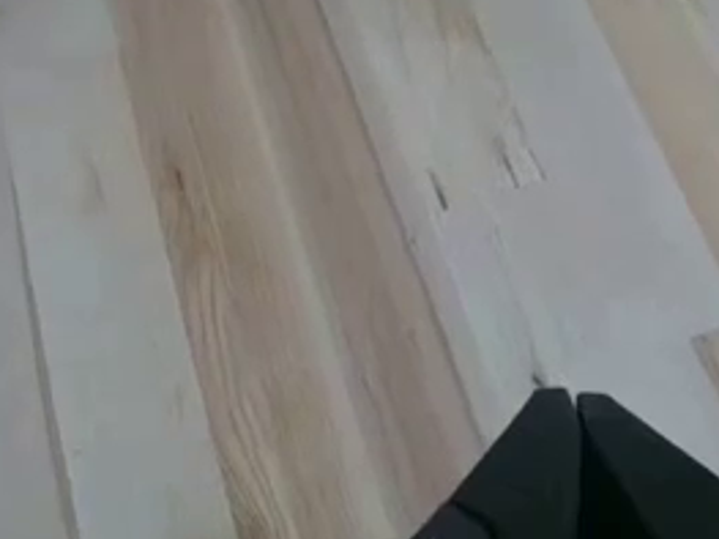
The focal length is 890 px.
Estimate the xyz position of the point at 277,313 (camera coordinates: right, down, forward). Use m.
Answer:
(-0.025, 0.014, 0.299)

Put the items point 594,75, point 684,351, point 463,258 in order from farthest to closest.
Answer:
1. point 594,75
2. point 463,258
3. point 684,351

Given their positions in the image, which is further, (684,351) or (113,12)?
(113,12)

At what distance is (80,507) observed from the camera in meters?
0.280

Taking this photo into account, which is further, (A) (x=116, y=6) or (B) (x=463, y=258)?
(A) (x=116, y=6)

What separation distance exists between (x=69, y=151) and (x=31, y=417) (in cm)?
9.5

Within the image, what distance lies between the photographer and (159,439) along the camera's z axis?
28.6 cm

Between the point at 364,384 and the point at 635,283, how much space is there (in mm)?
96

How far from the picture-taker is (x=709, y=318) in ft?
0.934

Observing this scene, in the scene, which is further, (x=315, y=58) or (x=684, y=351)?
(x=315, y=58)

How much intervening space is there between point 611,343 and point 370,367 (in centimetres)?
7.9

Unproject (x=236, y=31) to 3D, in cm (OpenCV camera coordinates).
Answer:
(-4.5, -8.9, 34.6)

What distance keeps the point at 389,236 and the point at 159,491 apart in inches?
4.25

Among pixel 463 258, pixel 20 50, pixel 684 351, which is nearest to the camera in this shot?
pixel 684 351

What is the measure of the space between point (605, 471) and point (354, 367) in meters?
0.211

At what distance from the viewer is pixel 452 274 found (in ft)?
0.981

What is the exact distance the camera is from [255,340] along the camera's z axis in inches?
11.67

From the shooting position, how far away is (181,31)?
348 mm

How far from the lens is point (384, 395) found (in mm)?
285

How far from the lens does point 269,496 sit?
276 millimetres

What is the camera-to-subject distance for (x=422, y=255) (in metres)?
0.303

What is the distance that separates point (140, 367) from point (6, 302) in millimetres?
51

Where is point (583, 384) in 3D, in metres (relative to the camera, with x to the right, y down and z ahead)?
(0.072, 0.037, 0.280)
